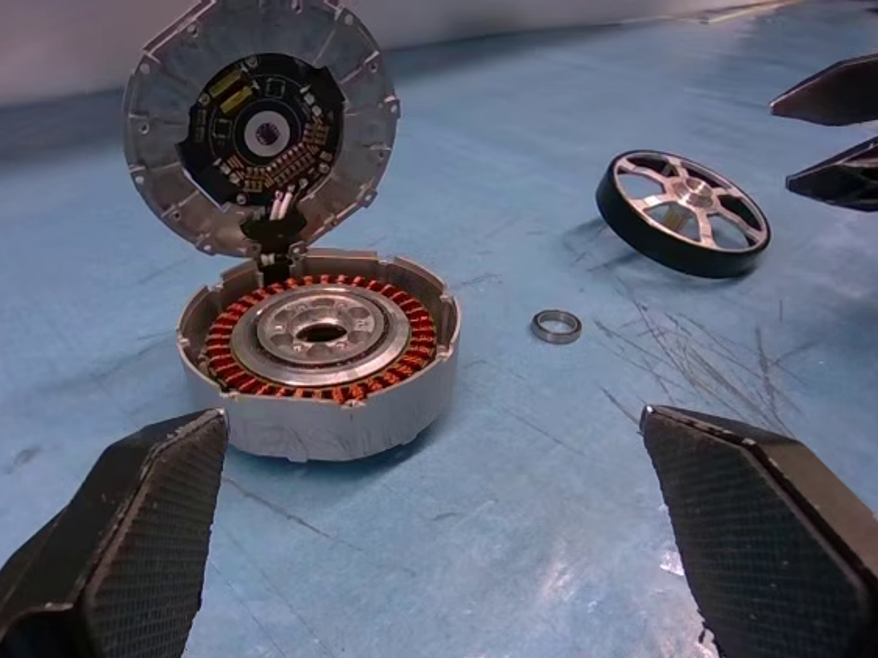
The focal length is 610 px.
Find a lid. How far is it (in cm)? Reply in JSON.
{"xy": [262, 102], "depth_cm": 19.9}
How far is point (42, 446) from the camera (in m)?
0.191
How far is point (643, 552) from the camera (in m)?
0.163
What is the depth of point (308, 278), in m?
0.232
